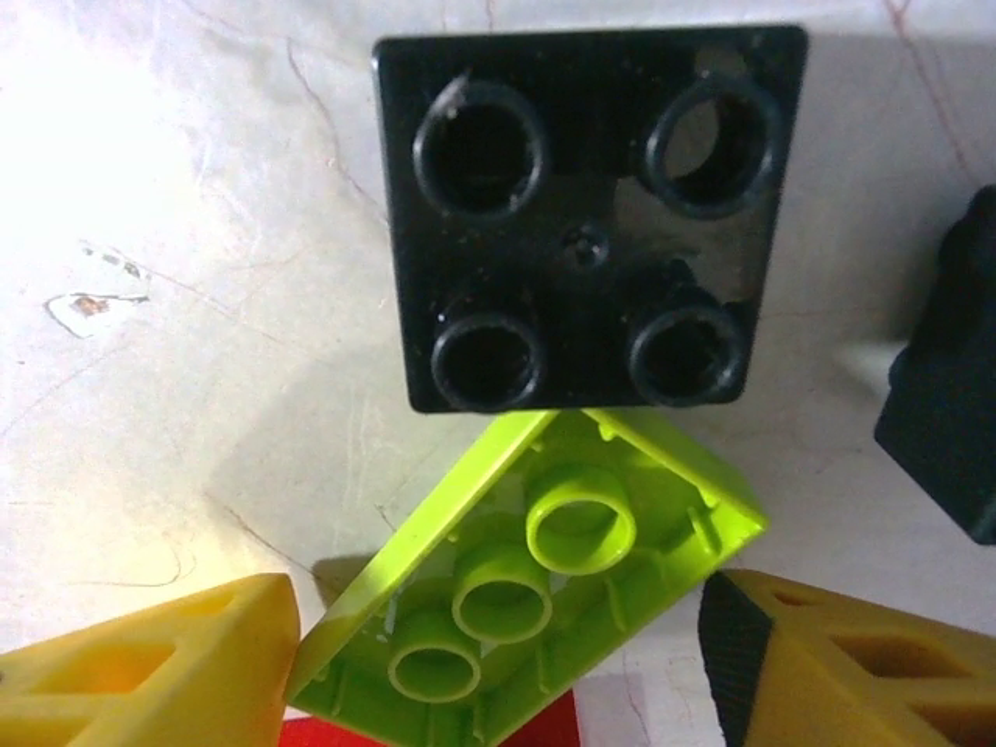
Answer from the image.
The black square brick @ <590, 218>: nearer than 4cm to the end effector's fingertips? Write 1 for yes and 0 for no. 0
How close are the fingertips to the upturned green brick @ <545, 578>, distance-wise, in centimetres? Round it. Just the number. 2
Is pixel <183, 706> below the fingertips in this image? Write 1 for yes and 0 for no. 1
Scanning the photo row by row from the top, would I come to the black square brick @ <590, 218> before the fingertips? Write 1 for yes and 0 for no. 1
